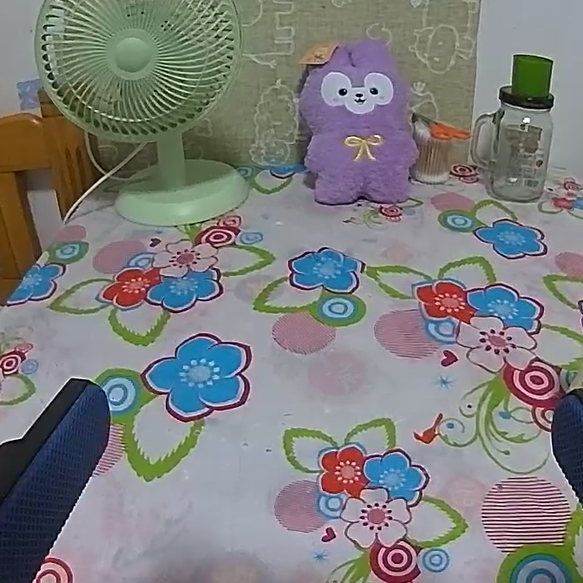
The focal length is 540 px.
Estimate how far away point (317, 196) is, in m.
0.66
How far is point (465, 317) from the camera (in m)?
0.46
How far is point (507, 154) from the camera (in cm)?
65.5
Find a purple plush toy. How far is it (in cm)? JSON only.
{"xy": [357, 125], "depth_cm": 64.1}
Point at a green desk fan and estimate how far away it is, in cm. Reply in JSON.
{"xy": [139, 77], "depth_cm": 48.6}
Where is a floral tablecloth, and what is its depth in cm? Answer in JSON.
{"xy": [323, 320], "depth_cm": 45.6}
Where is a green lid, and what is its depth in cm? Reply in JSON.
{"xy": [533, 76], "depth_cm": 60.5}
